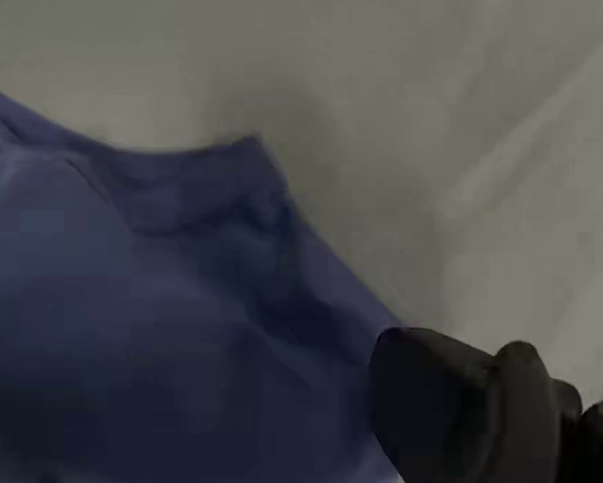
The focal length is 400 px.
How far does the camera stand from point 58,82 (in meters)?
0.164

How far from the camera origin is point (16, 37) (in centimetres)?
17.5

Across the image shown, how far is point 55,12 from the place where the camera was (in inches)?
7.05

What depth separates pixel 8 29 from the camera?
17.7 cm

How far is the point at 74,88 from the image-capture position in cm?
16.3
